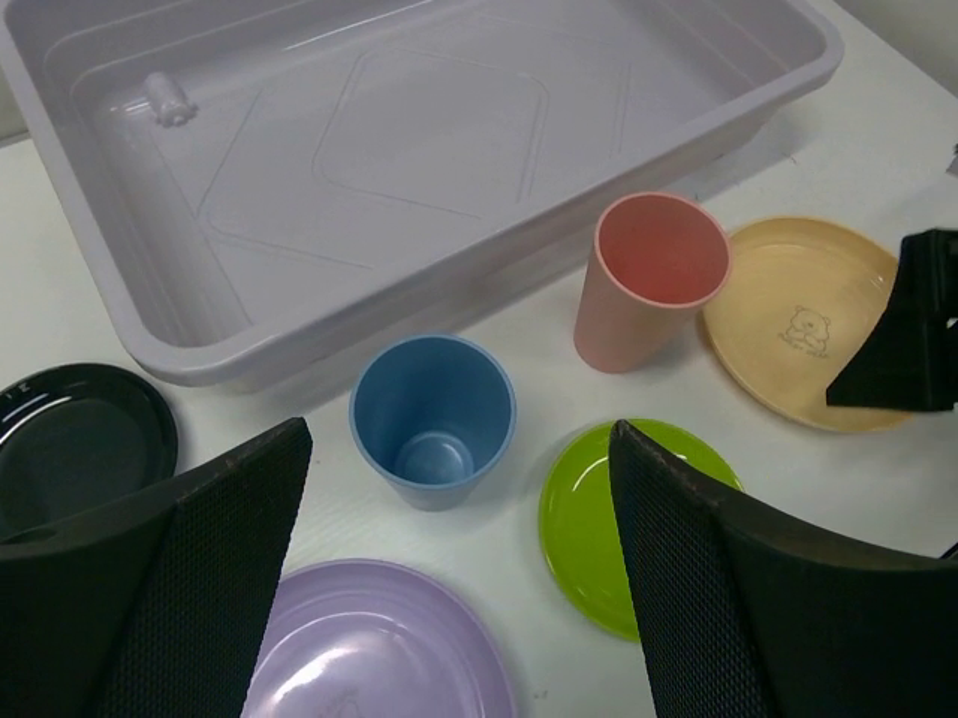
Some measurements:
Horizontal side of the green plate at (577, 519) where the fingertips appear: left
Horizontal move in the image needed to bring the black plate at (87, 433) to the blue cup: right.
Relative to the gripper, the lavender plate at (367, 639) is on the left.
